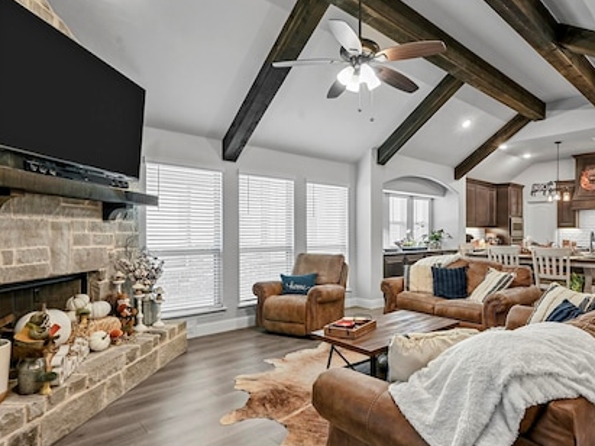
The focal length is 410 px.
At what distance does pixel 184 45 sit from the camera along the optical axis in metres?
4.09

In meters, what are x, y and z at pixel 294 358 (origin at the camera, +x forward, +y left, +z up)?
(4.15, 0.01, -1.38)

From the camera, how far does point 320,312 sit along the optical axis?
4.94 m

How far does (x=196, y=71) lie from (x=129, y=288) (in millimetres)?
2354

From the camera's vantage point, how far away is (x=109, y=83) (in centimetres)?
358

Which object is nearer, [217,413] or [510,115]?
[217,413]

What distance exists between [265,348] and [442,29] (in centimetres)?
402

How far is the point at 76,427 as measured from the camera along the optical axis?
2.91 meters

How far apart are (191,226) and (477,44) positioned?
4108mm

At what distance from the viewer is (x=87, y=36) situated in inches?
150

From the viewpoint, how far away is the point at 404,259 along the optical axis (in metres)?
7.45

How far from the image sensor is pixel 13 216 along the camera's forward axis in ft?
10.2

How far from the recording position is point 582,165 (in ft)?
26.8

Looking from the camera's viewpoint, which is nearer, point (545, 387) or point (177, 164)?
point (545, 387)

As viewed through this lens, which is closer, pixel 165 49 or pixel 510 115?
pixel 165 49

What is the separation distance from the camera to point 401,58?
3108mm

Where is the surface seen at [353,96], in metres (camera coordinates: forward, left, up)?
(5.39, -0.77, 1.67)

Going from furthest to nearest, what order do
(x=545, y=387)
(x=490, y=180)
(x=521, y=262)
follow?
(x=490, y=180)
(x=521, y=262)
(x=545, y=387)

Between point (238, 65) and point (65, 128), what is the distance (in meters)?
1.92

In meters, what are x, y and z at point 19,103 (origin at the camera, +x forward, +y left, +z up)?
(2.83, 1.73, 0.75)

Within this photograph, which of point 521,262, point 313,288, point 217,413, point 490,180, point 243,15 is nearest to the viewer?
point 217,413

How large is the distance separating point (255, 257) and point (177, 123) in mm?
2036

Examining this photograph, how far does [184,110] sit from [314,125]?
173 centimetres
